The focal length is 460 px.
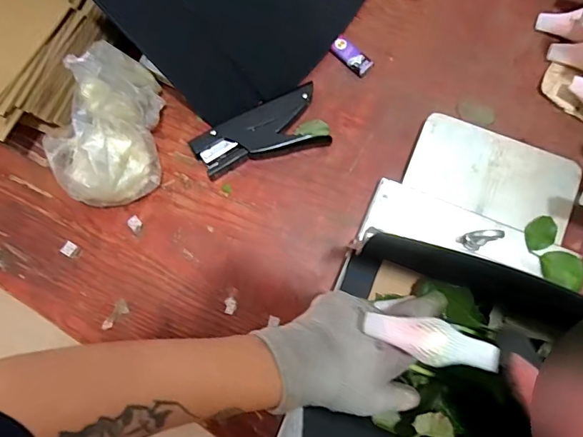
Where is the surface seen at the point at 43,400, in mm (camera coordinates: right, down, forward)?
(-147, 109, 271)

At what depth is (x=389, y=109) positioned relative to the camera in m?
0.53

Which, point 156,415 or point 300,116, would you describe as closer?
point 156,415

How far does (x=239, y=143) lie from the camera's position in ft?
1.66

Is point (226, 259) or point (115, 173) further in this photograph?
point (226, 259)

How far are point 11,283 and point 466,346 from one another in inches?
18.60

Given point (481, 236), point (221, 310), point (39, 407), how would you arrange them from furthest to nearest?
1. point (221, 310)
2. point (481, 236)
3. point (39, 407)

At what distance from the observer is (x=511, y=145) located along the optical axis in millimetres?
496

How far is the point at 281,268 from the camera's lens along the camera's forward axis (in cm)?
49.7

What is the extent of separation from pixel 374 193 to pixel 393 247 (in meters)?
0.07

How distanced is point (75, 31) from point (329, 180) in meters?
0.31

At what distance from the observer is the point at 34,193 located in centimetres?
52.3

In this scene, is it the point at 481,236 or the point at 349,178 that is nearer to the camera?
the point at 481,236

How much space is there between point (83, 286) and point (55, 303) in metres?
0.03

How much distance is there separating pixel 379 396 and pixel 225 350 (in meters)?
0.13

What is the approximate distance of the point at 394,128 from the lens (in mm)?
524

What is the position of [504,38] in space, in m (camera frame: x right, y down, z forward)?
(0.257, -0.218, 0.549)

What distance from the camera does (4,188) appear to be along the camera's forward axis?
1.720ft

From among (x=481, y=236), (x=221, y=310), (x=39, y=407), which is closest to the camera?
(x=39, y=407)

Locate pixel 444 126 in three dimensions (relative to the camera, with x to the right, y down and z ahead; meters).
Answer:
(0.168, -0.102, 0.501)

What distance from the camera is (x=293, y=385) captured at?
0.32m

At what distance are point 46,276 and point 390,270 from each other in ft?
1.22

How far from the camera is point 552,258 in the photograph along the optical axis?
0.47 m
